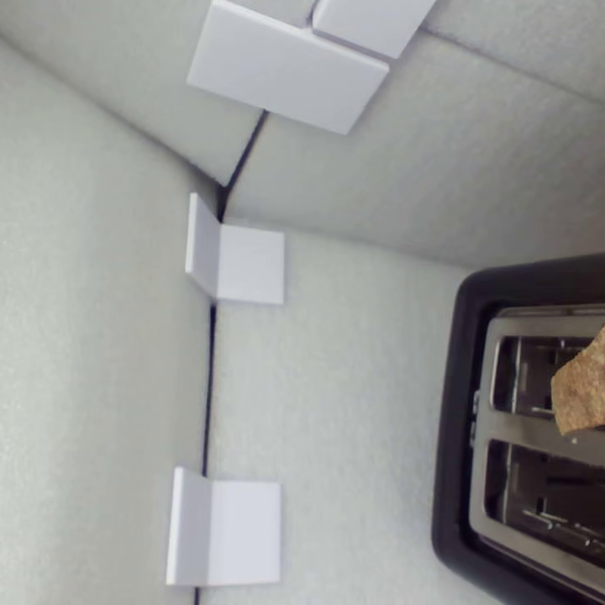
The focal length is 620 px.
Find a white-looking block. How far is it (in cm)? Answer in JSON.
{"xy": [266, 64], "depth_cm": 41.1}
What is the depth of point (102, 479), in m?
0.372
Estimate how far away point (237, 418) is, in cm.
50.6
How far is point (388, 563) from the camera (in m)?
0.507
